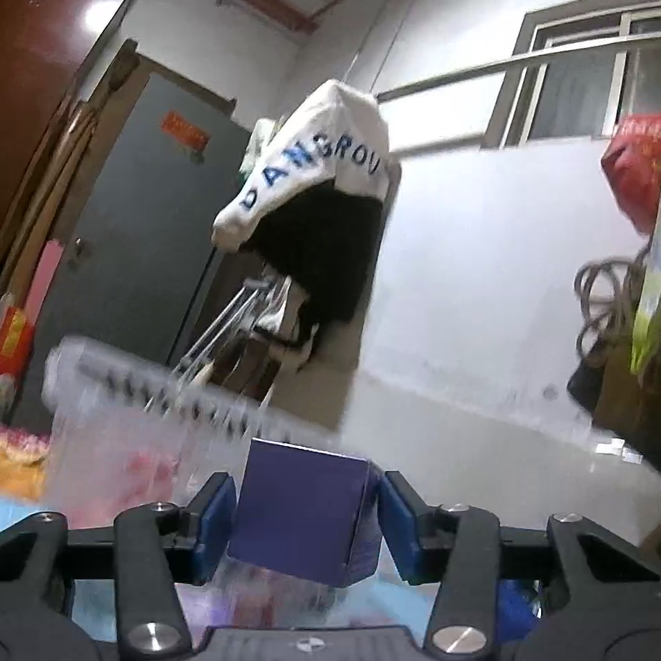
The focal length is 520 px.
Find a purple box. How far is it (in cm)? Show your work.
Pixel: (306, 511)
Opposite edges: (298, 576), (325, 452)
Apparent span = sqrt((325 - 298)**2 + (576 - 452)**2) = 127 px
Physical span ~ 3.5 cm
Depth = focal length * physical span / apparent span = 520 * 3.5 / 127 = 14.3 cm
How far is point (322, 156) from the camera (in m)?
1.303
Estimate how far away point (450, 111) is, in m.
1.458
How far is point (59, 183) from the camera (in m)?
2.366
